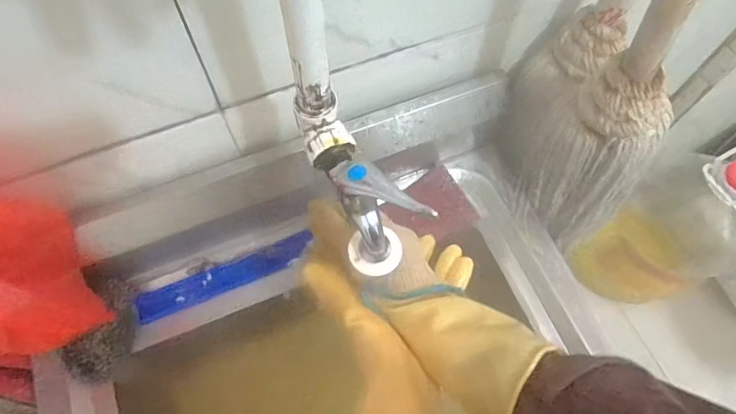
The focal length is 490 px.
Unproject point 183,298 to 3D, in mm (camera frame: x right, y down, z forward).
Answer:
(-211, 105, 568)

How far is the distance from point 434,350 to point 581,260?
0.99 meters

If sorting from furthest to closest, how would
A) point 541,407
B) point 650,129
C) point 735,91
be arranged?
point 735,91 > point 650,129 > point 541,407

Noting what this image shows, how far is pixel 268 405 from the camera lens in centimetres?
67.3

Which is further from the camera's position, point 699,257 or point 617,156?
point 699,257

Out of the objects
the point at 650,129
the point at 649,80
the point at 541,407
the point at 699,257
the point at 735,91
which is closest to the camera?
the point at 541,407

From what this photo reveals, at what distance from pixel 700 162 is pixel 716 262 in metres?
0.27

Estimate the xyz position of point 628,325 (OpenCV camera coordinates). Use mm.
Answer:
(647, 294, 1232)

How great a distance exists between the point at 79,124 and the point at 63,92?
42 millimetres

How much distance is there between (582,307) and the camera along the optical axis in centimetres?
56.1

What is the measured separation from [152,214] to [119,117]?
0.13 m

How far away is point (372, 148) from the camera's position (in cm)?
55.0

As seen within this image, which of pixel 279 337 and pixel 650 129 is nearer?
pixel 650 129

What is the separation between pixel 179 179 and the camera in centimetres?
51.6

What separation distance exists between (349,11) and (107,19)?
183mm

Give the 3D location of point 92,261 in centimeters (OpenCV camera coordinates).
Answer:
(-27.8, 5.5, 50.1)

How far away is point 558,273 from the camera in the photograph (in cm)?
57.5

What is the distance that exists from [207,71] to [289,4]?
0.506ft

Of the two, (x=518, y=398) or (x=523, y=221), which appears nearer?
(x=518, y=398)

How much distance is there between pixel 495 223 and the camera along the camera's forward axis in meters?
0.60

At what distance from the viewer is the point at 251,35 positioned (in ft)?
1.27

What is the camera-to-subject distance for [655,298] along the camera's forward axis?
1199 mm

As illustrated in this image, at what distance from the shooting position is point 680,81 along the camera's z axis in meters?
0.84
